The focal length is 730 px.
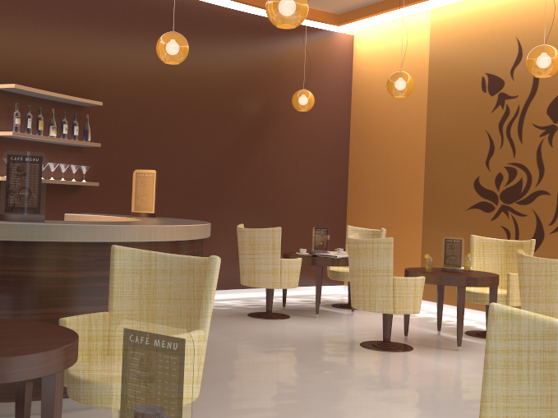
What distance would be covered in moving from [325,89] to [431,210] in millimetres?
2404

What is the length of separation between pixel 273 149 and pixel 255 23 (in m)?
1.71

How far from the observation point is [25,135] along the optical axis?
677 centimetres

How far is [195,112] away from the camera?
9.15 metres

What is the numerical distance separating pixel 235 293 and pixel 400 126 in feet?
10.4

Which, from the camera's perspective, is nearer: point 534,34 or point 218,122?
point 534,34

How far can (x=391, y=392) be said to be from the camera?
509 centimetres

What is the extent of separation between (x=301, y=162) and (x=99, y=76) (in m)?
3.38

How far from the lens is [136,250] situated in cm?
377

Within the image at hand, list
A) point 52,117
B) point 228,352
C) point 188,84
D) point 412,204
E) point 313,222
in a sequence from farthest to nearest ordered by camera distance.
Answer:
point 313,222 → point 412,204 → point 188,84 → point 52,117 → point 228,352

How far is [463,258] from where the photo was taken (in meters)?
7.14

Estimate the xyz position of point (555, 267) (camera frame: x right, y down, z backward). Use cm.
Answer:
(178, 37, -483)

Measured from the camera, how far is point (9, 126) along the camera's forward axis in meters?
6.91

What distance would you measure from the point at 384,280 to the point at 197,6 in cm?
460

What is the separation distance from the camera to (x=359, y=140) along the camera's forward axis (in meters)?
10.6

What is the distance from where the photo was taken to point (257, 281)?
7892mm

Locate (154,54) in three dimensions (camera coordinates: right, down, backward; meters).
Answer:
(-1.50, -1.86, -8.64)

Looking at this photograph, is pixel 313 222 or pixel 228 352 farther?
pixel 313 222

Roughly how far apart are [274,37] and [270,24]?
0.19 metres

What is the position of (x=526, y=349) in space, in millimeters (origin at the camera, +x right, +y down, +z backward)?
(660, 376, -2006)

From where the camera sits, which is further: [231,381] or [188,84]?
[188,84]

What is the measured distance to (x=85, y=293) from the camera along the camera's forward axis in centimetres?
422

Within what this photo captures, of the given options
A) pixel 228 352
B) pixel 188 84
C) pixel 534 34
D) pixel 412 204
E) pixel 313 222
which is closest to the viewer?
pixel 228 352
